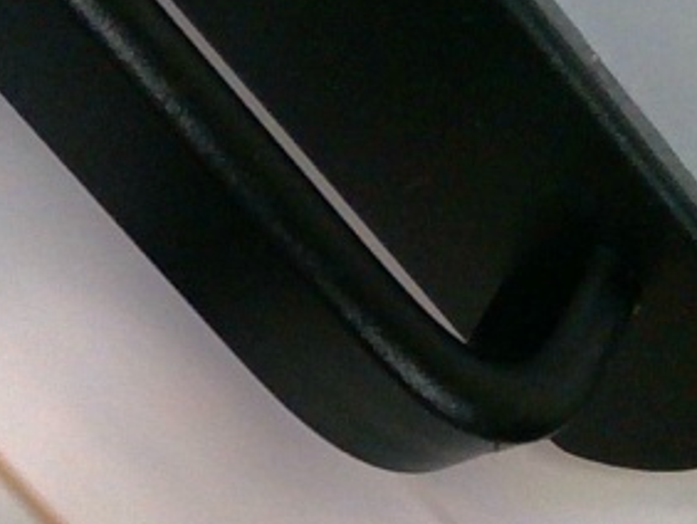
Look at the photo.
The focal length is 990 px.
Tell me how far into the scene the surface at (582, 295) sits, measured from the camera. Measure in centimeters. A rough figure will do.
9 centimeters

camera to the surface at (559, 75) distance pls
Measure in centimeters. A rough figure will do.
8 centimeters

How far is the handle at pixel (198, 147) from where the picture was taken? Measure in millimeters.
68 millimeters

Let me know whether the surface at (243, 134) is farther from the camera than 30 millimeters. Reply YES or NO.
YES

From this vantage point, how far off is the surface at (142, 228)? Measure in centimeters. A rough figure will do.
8 centimeters

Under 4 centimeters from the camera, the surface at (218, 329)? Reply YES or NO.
NO

